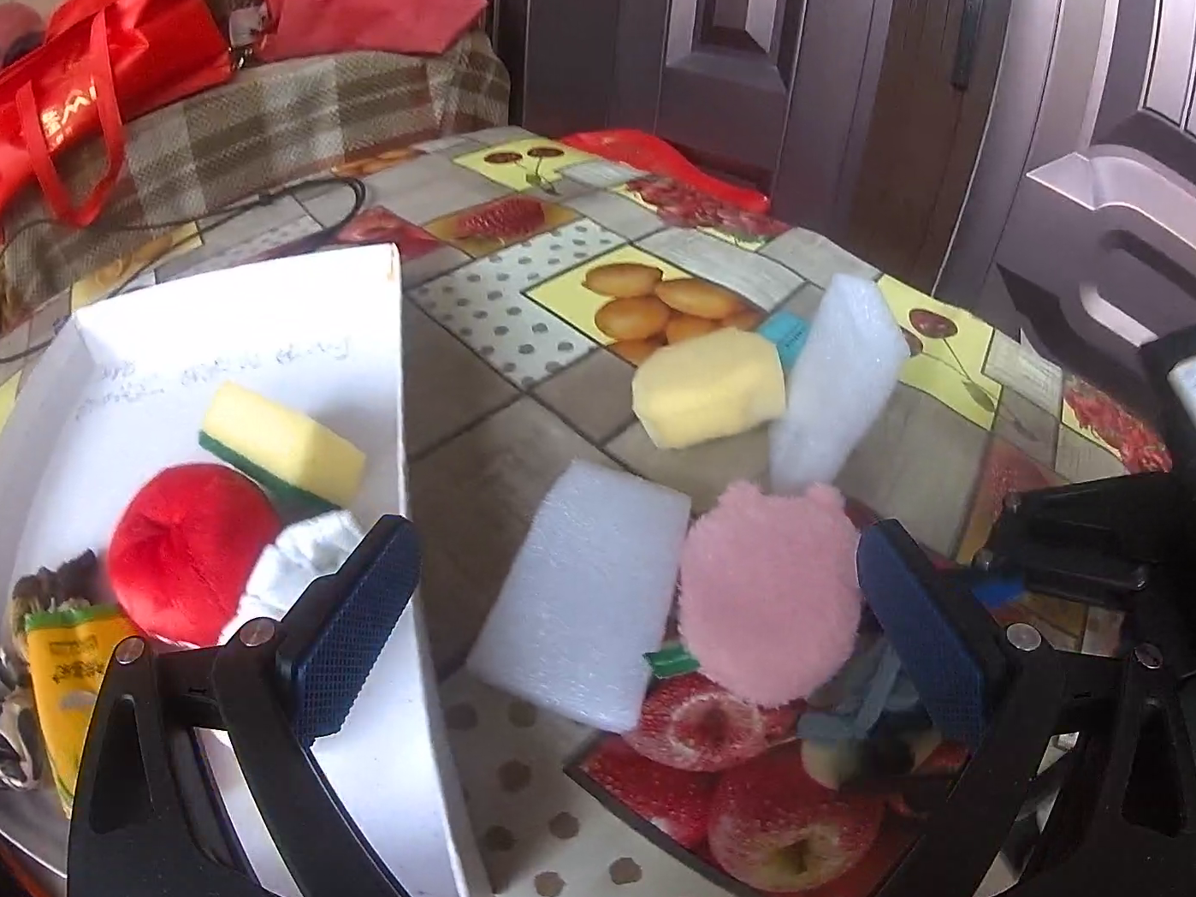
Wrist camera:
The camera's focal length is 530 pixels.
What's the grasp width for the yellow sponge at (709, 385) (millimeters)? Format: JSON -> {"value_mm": 63}
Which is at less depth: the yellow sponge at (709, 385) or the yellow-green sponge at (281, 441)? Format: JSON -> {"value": "yellow-green sponge"}
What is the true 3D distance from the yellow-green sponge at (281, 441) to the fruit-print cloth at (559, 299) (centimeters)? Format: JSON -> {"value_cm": 18.6}
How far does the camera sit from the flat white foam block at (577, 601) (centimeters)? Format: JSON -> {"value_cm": 14.9}
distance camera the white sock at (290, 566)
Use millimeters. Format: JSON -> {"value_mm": 116}
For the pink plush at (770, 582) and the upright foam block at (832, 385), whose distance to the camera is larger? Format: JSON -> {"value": "upright foam block"}
